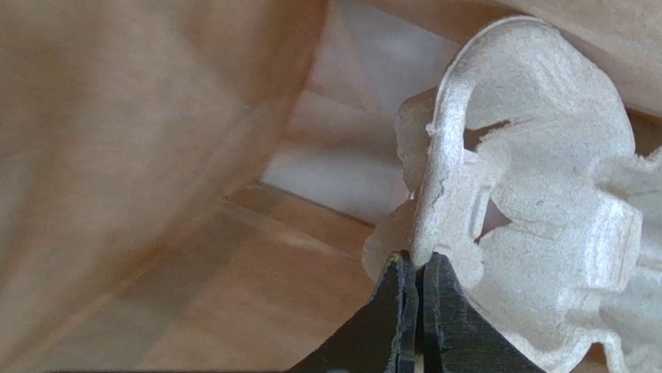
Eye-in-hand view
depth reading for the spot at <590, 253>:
17 centimetres
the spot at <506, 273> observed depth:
18 centimetres
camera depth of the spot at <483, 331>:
9 centimetres
